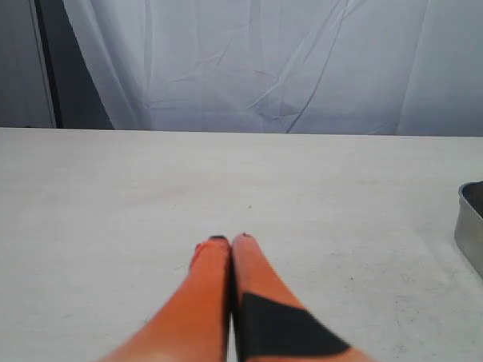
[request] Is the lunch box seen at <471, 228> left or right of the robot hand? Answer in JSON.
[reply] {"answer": "right"}
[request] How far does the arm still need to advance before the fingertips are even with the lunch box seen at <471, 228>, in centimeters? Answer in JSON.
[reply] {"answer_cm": 25.7}
